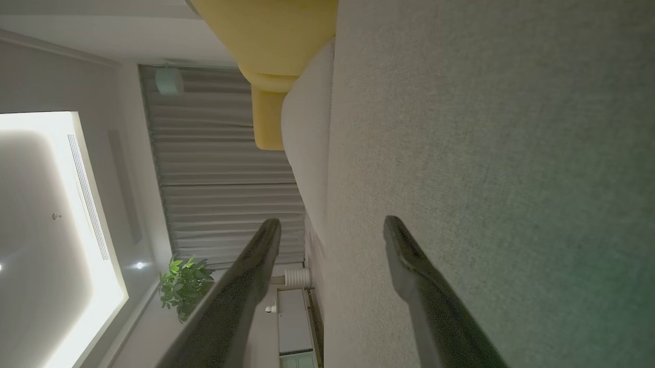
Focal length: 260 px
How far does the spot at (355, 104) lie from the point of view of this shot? approximately 26.9 centimetres
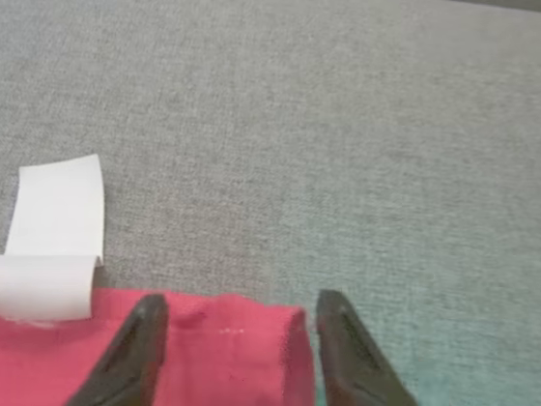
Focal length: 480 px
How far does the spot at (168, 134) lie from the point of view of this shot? approximately 16.3 centimetres
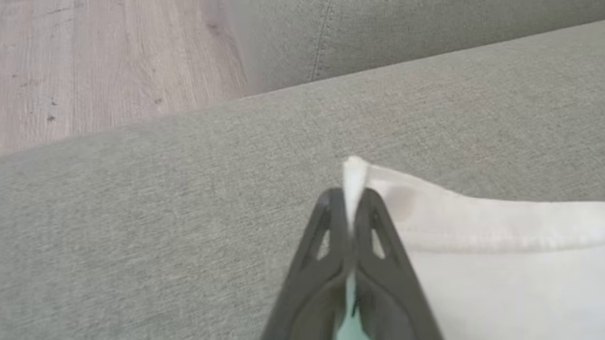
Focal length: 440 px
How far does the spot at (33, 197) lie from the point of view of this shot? approximately 20.8 centimetres
